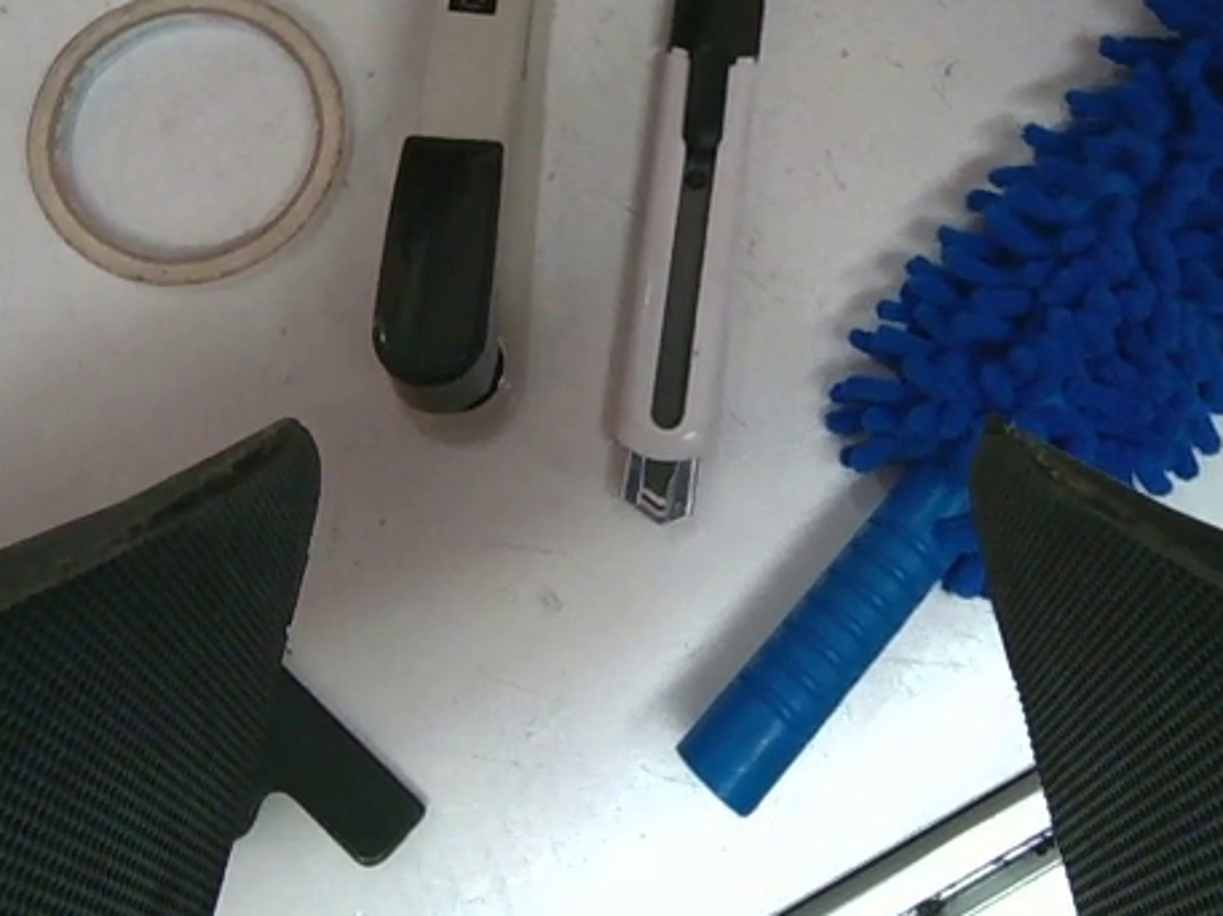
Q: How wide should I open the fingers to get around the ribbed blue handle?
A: 2.3 centimeters
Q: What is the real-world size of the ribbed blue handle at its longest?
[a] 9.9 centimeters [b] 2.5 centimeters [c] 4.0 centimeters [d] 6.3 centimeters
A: a
